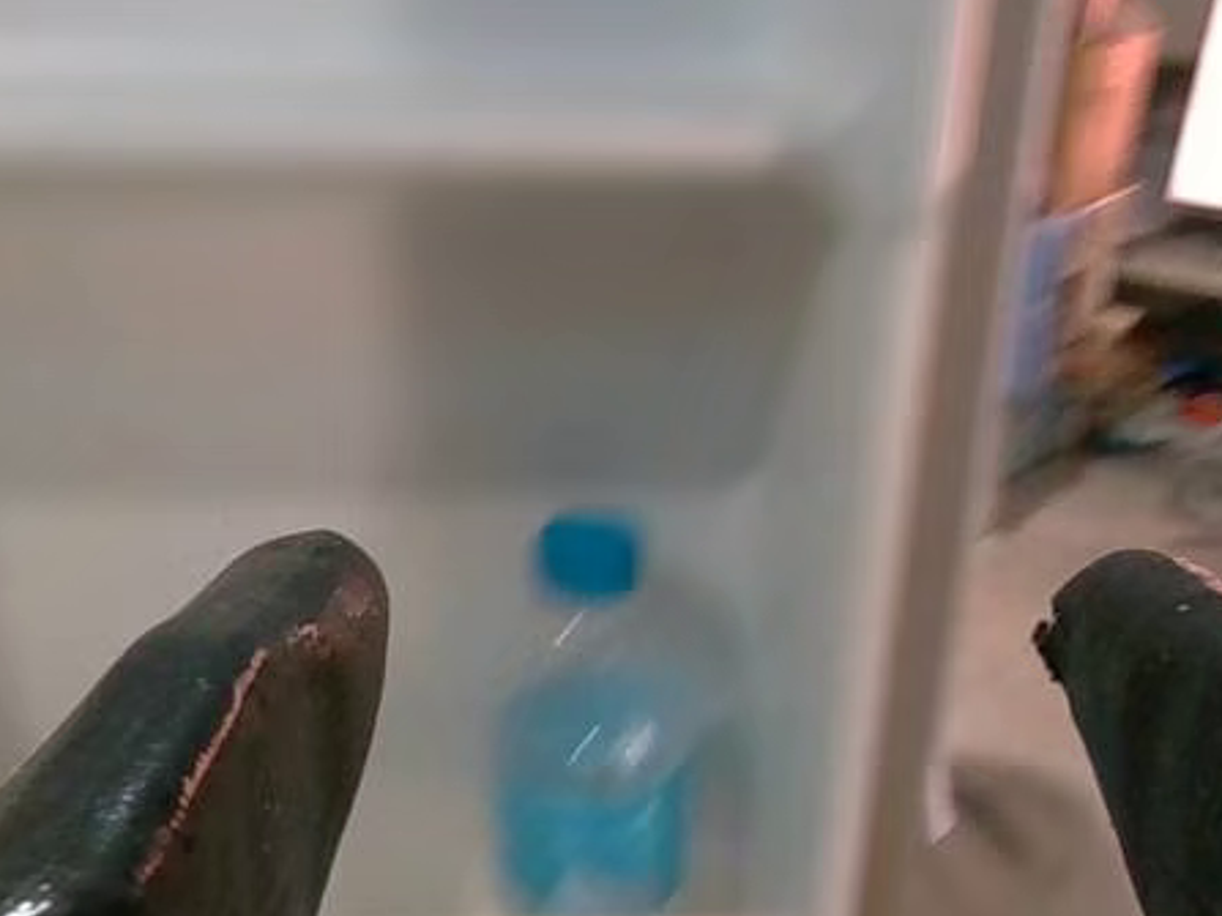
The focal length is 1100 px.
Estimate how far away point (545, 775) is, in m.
0.323
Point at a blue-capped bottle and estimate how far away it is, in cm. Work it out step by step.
Position in the image: (602, 709)
Endpoints: (501, 705), (702, 732)
Span in pixels = sqrt((702 - 501)^2 + (732 - 705)^2) = 203 px
Real span: about 6.3 cm
Distance = focal length * real span / span in pixels = 1100 * 6.3 / 203 = 34.1 cm
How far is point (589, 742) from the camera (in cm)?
32.4
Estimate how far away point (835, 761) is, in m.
0.289
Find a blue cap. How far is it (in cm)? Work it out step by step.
Position in the image: (589, 548)
Endpoints: (537, 556), (638, 556)
Span in pixels = 638 - 537 = 101 px
Real span: about 2.8 cm
Distance = focal length * real span / span in pixels = 1100 * 2.8 / 101 = 30.5 cm
